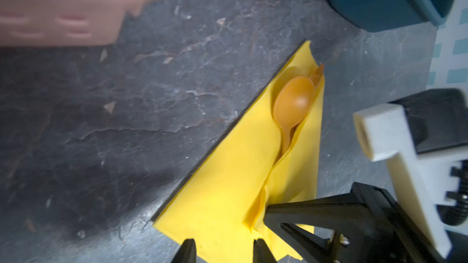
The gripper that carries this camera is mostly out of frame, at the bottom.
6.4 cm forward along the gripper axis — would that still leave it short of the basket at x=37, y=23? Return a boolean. False
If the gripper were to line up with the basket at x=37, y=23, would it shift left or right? Left.
